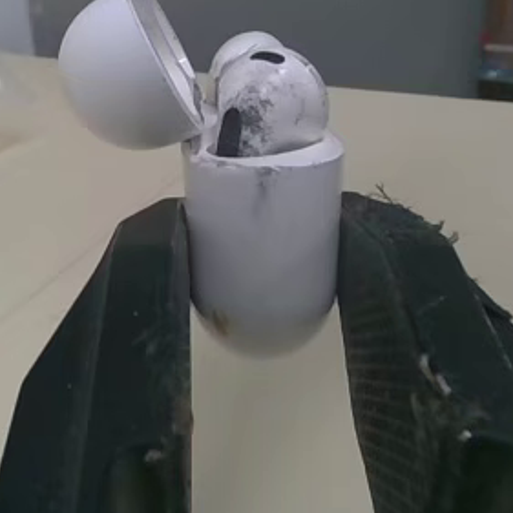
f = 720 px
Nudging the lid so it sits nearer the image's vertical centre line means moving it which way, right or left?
right
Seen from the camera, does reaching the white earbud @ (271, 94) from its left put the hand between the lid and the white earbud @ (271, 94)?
yes
